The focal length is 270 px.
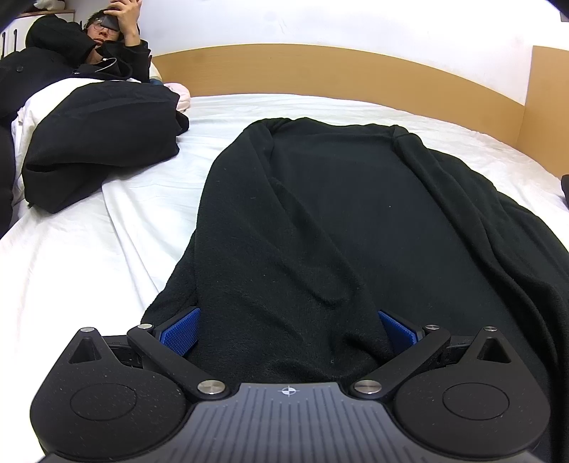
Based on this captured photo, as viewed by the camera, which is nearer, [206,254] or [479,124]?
[206,254]

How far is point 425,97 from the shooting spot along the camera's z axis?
29.88 inches

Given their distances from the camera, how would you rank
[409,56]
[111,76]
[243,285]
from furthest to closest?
1. [409,56]
2. [111,76]
3. [243,285]

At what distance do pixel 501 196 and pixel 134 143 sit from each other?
53.4cm

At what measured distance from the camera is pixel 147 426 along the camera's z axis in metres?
0.04

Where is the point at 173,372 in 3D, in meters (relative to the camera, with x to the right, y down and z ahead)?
(-0.035, 0.037, 0.066)

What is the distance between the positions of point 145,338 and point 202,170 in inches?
11.56

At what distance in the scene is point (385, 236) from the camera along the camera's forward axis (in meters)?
0.22

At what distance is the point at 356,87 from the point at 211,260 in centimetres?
86.9

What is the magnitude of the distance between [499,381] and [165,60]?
115.2 centimetres

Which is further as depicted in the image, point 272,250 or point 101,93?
point 101,93

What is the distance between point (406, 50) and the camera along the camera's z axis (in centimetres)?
68.7

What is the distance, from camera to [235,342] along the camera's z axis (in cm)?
12.9

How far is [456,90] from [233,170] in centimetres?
94.7

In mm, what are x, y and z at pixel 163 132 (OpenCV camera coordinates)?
(-197, -173, 340)

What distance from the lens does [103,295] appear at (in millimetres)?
162

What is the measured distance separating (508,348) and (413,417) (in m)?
0.06

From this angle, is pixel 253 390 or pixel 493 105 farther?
pixel 493 105

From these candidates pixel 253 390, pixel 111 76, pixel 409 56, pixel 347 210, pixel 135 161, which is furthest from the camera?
pixel 409 56

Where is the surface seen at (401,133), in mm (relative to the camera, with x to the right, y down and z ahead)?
(206, -213, 438)

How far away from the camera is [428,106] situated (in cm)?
77.6

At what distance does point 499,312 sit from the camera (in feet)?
0.49

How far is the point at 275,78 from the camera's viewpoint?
78.4 cm
